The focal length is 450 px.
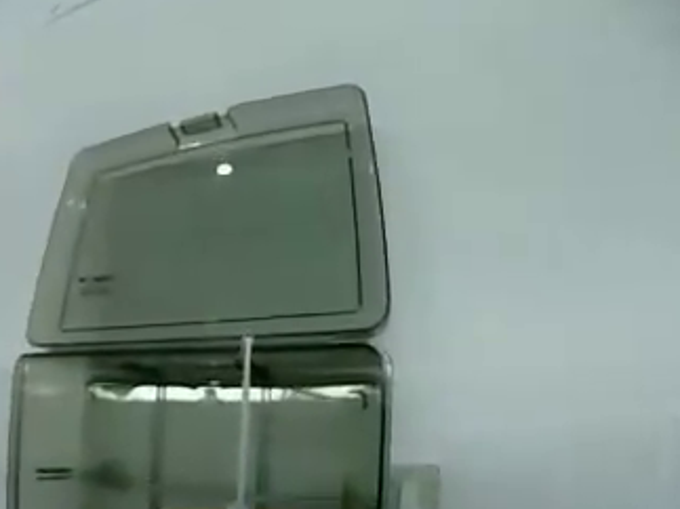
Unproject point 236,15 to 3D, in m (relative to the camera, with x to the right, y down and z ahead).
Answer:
(-0.064, -0.176, 0.285)

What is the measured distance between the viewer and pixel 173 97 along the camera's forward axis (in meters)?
0.26

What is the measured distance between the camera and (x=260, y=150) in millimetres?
206

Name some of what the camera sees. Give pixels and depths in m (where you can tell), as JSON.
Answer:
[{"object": "box", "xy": [51, 434], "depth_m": 0.165}, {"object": "thin clear divider", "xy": [245, 417]}, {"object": "lid", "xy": [217, 236], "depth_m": 0.189}]

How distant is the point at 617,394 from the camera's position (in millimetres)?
158

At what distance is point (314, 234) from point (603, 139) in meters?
0.16

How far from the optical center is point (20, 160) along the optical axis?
10.99 inches

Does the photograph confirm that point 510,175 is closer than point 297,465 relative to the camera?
No

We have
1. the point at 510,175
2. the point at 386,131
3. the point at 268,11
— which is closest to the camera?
the point at 510,175

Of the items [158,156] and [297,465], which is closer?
[297,465]

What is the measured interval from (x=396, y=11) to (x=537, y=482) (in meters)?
0.27

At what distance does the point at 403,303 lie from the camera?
0.620 feet

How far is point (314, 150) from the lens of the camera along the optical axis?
19.9cm

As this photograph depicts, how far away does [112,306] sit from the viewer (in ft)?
0.59

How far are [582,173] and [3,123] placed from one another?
0.44 meters

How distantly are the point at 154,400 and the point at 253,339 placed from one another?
0.08m

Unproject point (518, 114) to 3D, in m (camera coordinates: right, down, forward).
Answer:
(0.097, -0.075, 0.215)

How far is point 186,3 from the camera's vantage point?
30.8 cm
